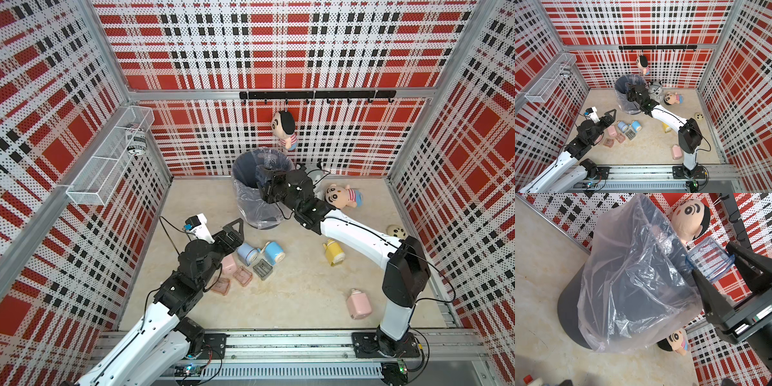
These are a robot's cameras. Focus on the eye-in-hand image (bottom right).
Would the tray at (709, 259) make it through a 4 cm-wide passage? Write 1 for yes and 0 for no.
0
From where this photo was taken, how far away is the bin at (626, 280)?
Approx. 19.7 cm.
